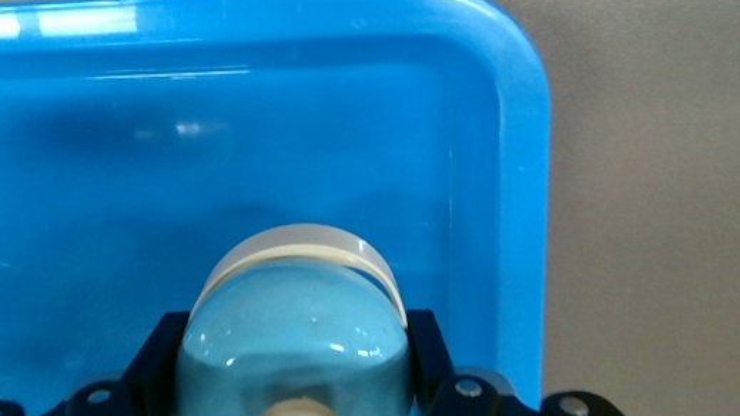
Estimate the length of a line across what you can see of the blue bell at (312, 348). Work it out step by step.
Physical size: about 5.3 cm
Edges: (180, 348), (409, 348)
Size in pixels = 409 - 180 = 229 px
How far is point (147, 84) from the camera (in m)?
0.19
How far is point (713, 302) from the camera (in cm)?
19.2
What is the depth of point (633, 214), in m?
0.19
